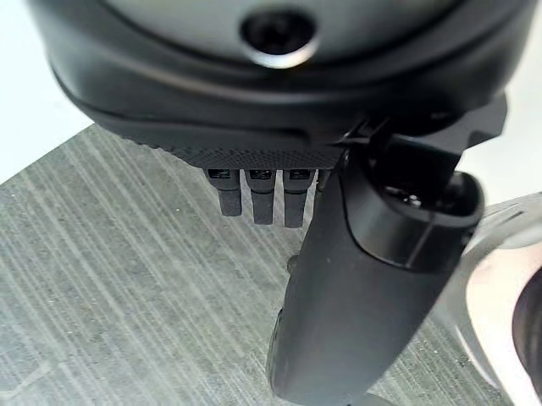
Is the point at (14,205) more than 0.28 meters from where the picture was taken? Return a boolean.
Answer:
True
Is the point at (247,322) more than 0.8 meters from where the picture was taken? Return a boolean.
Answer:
False
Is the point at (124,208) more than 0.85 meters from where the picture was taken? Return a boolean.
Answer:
False
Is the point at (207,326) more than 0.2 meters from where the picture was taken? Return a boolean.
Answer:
True
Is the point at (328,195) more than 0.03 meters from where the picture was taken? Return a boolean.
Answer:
True
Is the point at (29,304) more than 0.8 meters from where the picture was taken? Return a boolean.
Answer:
False
